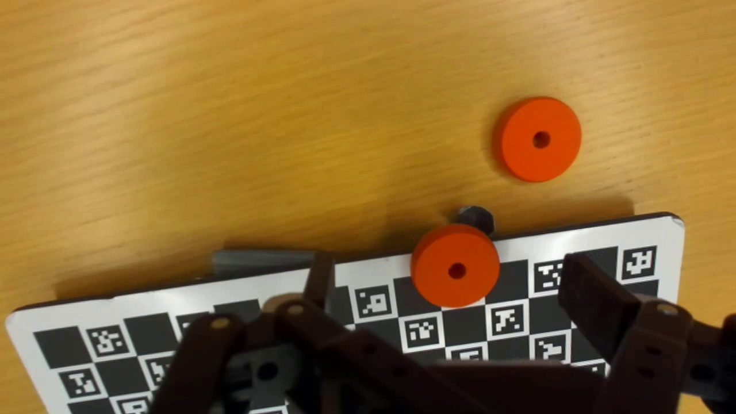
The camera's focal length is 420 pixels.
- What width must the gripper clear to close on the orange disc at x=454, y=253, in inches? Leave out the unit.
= 1.4
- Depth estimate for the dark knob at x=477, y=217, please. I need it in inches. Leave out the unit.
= 7.5
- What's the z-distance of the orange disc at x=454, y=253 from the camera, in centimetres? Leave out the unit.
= 17.2
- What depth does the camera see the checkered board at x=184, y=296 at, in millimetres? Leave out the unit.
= 184
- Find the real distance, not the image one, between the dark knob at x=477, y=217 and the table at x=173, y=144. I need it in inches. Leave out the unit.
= 5.5
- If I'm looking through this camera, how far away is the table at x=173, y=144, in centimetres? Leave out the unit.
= 18.7
